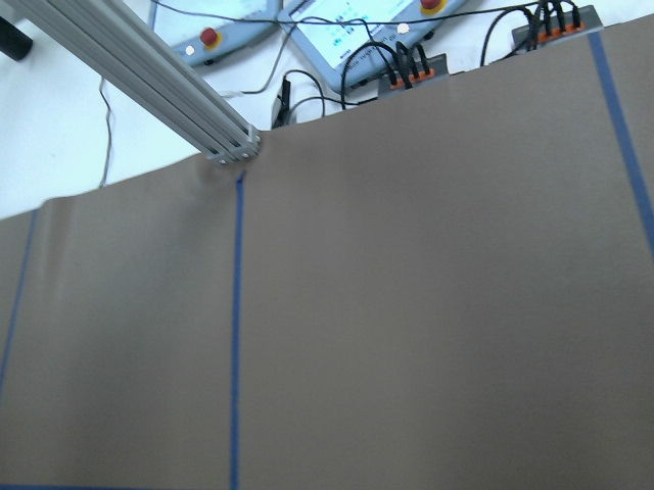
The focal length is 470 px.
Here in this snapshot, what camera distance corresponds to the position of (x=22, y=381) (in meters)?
0.635

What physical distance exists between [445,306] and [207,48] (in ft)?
2.074

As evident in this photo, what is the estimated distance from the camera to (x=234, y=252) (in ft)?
1.797

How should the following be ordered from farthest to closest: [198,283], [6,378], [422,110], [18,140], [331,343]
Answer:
[18,140] > [6,378] > [198,283] > [422,110] > [331,343]

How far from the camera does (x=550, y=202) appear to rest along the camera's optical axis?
41.3 cm

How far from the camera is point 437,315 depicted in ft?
1.390

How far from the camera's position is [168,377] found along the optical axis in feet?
1.743

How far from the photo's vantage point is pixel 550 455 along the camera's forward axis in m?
0.353

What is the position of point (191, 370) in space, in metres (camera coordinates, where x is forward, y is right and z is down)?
(0.521, -0.151, 0.140)

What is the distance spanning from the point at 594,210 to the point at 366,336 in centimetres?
22.6

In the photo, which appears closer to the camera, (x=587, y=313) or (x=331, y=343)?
(x=587, y=313)

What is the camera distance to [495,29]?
604mm

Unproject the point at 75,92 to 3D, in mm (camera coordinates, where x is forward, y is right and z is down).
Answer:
(1013, -544, -325)

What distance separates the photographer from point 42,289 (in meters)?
0.678

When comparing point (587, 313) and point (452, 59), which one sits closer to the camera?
point (587, 313)

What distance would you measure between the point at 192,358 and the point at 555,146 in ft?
1.404

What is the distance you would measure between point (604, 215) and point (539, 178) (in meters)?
0.063

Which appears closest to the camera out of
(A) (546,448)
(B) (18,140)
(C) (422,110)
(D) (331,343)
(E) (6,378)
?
(A) (546,448)

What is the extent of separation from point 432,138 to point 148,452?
0.451m

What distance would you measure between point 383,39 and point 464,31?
0.349 ft

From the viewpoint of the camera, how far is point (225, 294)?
534 mm

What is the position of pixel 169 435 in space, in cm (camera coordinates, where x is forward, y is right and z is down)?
(50.6, -17.0, 20.6)

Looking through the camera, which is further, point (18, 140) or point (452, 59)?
point (18, 140)
